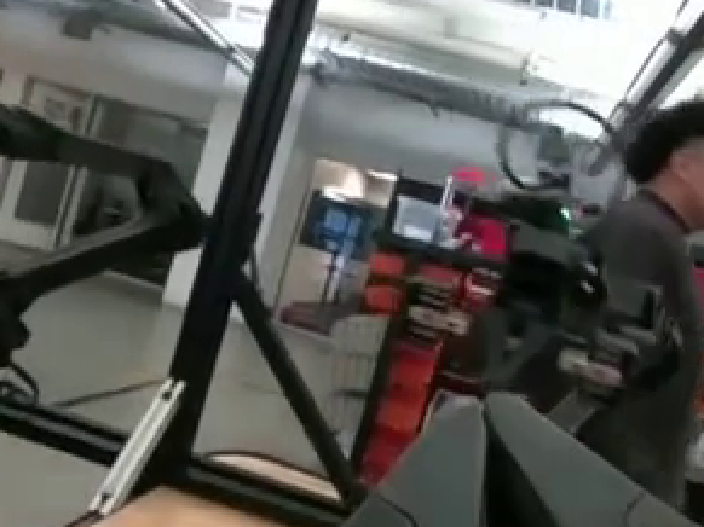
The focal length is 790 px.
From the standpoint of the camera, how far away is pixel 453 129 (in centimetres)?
458.8

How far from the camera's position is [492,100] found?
14.884ft

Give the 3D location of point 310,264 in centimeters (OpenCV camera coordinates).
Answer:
(-23.0, 1.0, 457.5)

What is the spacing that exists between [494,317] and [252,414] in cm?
280.1

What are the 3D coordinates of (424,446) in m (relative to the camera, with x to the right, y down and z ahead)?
(0.008, 0.020, 0.085)

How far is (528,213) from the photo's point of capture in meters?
0.641

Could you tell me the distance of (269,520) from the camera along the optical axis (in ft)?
2.538

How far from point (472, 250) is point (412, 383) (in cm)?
47.8

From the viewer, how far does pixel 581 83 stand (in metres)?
4.227

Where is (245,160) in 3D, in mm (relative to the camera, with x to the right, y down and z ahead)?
(-103, -100, 780)

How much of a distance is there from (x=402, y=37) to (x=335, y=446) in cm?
387.9

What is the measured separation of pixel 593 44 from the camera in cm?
393.5

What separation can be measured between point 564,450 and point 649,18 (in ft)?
12.758

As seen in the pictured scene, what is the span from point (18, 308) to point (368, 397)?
1.893 meters

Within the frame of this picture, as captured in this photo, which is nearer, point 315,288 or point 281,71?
point 281,71

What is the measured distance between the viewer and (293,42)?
779mm

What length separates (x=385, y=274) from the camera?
2773 mm

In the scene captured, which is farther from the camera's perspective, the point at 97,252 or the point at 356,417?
the point at 356,417

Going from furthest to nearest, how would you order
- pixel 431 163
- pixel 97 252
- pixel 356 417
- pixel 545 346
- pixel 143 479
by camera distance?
pixel 431 163 > pixel 356 417 > pixel 97 252 > pixel 143 479 > pixel 545 346

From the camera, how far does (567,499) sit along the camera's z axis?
71 millimetres

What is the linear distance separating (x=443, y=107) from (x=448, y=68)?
0.241 m

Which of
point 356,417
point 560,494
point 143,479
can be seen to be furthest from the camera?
point 356,417

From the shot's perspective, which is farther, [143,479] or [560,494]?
[143,479]
